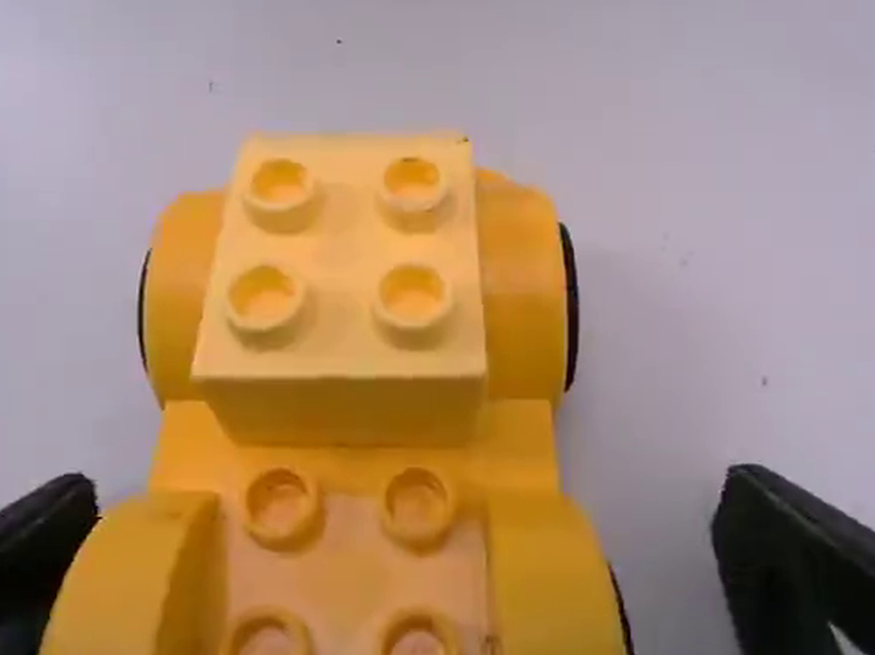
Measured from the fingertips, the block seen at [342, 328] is 1.4 inches away.
